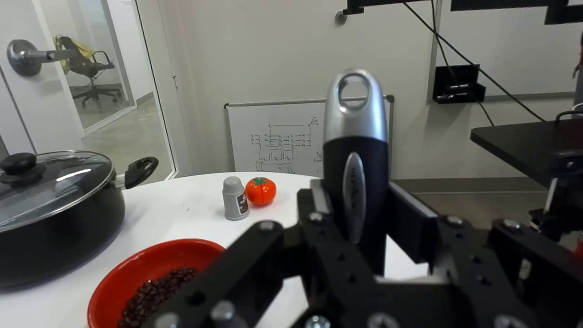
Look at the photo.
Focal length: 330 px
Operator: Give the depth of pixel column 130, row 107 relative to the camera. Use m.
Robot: 1.462 metres.
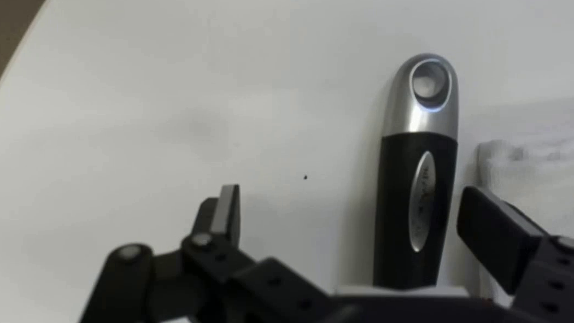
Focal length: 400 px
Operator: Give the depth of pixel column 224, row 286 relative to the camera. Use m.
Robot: 0.098 metres.
